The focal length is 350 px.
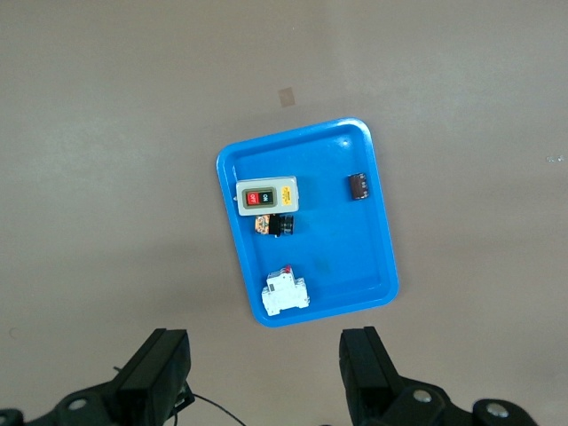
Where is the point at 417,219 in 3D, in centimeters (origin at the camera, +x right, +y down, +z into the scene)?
(23.2, 0.5, 61.0)

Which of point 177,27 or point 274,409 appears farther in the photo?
point 274,409

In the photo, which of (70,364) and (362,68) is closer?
(362,68)

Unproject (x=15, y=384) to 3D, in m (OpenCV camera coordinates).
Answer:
(-0.539, 0.334, 0.680)

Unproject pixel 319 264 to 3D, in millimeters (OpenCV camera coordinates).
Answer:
(59, 86, 626)

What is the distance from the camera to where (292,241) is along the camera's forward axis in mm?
621

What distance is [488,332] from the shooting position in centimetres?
63.7

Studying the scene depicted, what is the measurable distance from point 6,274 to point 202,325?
0.384 metres

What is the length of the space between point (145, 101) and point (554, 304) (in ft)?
2.694

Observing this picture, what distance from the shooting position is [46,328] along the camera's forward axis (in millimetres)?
660

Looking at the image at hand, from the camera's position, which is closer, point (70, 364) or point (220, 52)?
point (220, 52)

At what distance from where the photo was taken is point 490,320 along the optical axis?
634 mm

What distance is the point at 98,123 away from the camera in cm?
60.0

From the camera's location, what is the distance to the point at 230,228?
62.1cm

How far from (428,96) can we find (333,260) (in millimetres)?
326

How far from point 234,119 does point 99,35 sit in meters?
0.267

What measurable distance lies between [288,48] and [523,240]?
53.2 cm

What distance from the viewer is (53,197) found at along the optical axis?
622 millimetres

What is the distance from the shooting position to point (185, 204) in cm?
61.7

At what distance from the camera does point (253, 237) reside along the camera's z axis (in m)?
0.617

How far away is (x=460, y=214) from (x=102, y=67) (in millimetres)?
674
